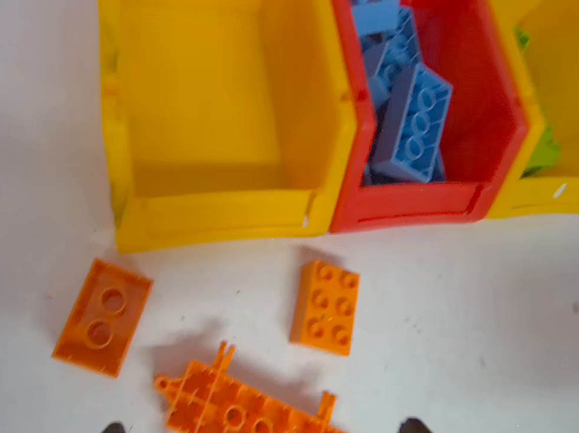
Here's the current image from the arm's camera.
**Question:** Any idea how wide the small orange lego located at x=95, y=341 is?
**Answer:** 31 mm

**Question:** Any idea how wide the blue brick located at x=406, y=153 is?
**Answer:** 39 mm

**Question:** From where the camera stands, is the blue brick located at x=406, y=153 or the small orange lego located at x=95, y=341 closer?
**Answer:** The small orange lego

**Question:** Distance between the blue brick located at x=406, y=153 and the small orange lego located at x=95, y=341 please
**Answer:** 201 mm

